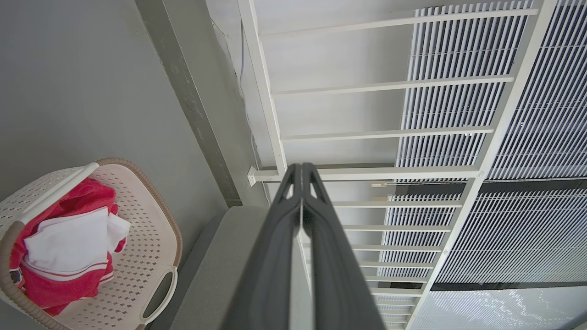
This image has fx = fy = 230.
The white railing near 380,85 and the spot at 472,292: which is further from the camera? spot at 472,292
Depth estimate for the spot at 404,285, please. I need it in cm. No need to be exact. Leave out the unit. 140
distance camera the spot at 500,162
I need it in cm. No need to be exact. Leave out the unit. 94
